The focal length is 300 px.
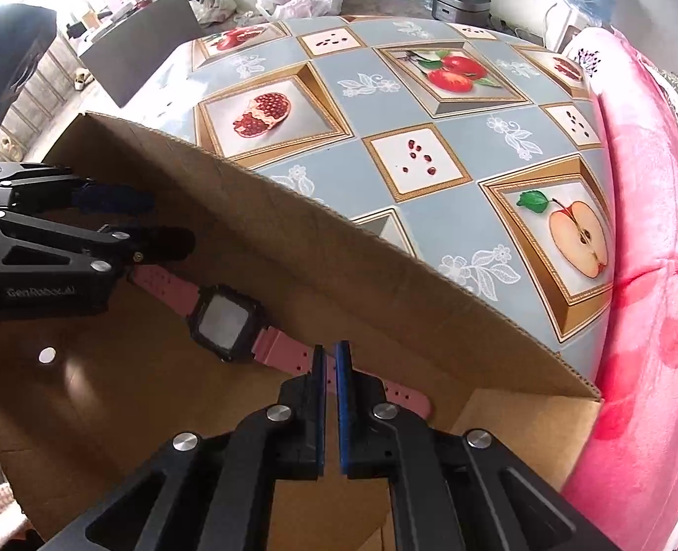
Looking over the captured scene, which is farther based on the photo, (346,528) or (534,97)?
(534,97)

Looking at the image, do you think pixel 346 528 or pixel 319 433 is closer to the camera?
pixel 319 433

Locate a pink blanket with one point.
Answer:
[651, 299]

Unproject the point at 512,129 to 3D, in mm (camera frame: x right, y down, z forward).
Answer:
(165, -138, 228)

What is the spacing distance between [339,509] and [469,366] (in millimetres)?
122

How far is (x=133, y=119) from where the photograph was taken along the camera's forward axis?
0.891 feet

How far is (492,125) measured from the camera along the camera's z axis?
23.1 centimetres

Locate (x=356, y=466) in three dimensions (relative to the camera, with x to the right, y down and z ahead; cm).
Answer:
(0.5, 4.8, 6.5)

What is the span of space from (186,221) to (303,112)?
0.472 feet

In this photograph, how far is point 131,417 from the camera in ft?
0.566

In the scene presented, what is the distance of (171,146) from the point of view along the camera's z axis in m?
0.109

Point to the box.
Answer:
(276, 215)

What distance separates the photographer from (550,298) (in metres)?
0.177

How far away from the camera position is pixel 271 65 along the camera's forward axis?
27.5 centimetres

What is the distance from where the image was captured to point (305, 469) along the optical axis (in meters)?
0.066

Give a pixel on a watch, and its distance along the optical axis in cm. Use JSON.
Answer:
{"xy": [226, 322], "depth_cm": 17.4}

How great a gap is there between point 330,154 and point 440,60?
0.640 feet

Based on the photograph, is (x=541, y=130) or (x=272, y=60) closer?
(x=541, y=130)

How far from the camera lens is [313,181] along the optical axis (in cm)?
22.3

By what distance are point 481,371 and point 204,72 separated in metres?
0.407
